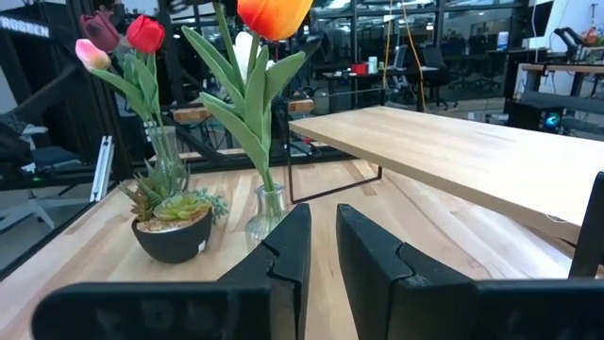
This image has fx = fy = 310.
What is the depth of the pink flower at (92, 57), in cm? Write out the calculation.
True span ≈ 4.8 cm
Edges: (76, 45), (106, 68)
Span in pixels = sqrt((106 - 76)^2 + (68 - 45)^2) = 38 px
Distance from the camera = focal length * true span / span in pixels = 310 * 4.8 / 38 = 39.2 cm
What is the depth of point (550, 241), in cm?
39.1
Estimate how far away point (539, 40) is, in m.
3.297
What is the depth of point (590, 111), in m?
2.651
